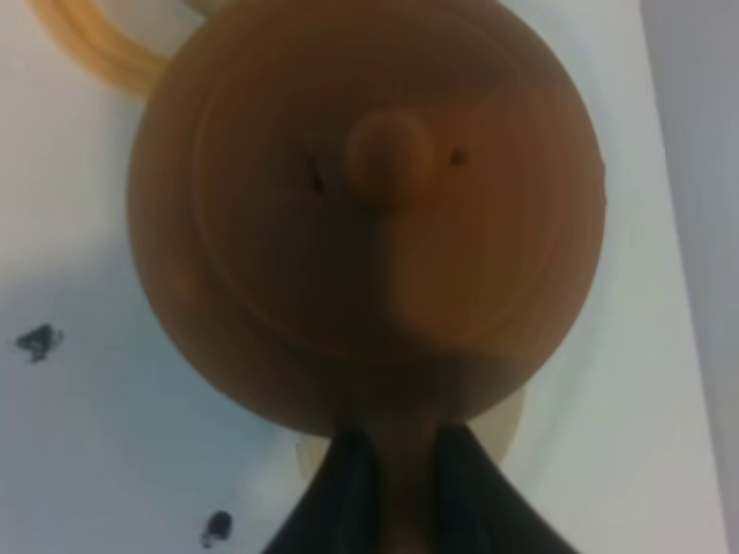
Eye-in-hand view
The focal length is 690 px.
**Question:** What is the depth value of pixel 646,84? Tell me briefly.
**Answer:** About 34.2 cm.

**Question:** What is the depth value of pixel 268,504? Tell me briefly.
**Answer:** About 23.1 cm.

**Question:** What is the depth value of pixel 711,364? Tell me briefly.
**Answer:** About 42.5 cm.

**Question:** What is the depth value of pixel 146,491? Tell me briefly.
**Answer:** About 20.4 cm.

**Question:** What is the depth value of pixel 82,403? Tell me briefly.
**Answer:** About 19.0 cm.

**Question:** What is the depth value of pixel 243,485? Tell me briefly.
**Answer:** About 22.4 cm.

